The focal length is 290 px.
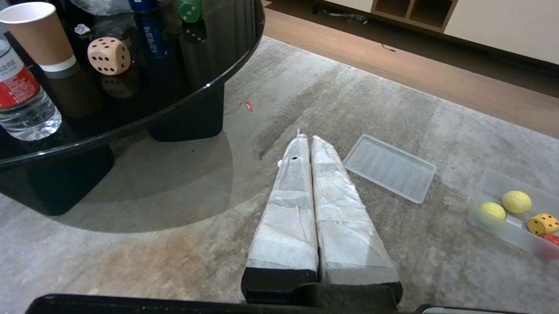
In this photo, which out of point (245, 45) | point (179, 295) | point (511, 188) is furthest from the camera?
point (511, 188)

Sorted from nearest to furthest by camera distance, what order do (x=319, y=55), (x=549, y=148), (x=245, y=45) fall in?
(x=245, y=45) → (x=549, y=148) → (x=319, y=55)

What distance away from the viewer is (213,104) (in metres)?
0.92

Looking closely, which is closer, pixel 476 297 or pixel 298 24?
pixel 476 297

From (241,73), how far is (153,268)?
2.909ft

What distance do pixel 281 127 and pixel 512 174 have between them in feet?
2.61

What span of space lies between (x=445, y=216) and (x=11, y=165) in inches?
38.13

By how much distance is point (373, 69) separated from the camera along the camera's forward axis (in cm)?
136.8

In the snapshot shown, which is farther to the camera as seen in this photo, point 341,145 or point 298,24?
point 298,24

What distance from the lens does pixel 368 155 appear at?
0.98m

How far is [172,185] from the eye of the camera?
0.89 m

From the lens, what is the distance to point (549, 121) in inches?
44.81

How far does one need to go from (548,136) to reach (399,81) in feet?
1.93

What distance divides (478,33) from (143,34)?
141.0 centimetres

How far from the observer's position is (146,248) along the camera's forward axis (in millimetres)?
752

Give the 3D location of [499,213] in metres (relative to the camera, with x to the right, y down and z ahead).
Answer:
(0.603, 0.156, 0.778)

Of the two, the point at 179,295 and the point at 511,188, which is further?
the point at 511,188

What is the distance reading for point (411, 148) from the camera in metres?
1.01

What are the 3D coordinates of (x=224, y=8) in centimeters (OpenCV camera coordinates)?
(-13.7, -37.0, 72.2)

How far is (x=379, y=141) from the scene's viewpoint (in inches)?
40.26

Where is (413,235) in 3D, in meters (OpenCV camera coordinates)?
(0.372, 0.219, 0.792)

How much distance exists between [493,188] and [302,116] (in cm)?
67.1

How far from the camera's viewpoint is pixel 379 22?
1.70 m
